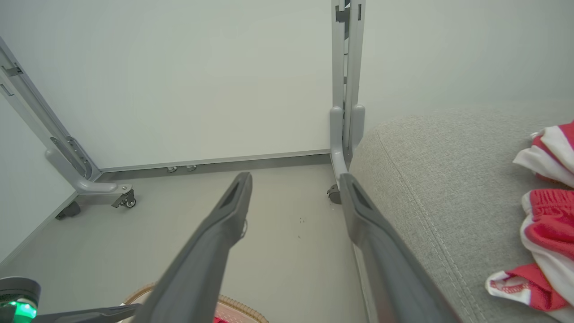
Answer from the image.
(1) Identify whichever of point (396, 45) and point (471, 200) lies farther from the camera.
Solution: point (396, 45)
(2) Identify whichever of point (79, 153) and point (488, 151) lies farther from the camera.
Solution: point (79, 153)
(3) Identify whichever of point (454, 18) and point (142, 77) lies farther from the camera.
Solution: point (142, 77)
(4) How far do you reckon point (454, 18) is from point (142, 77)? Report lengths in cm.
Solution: 87 cm
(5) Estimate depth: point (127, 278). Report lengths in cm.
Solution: 57 cm
